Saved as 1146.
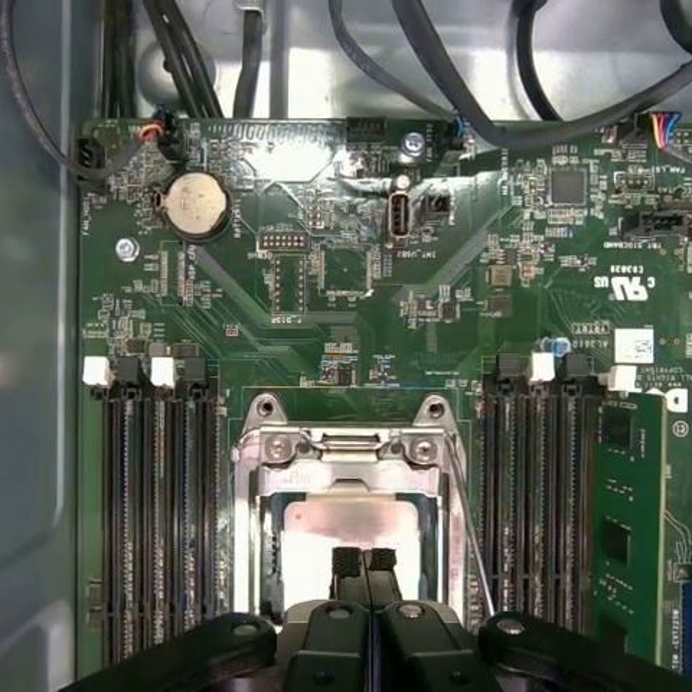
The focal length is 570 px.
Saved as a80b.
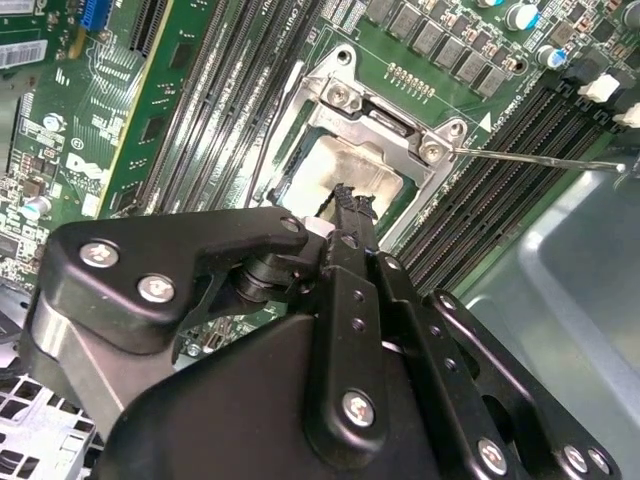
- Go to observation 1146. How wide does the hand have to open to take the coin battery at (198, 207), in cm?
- The physical width of the coin battery at (198, 207) comes out to 2.3 cm.
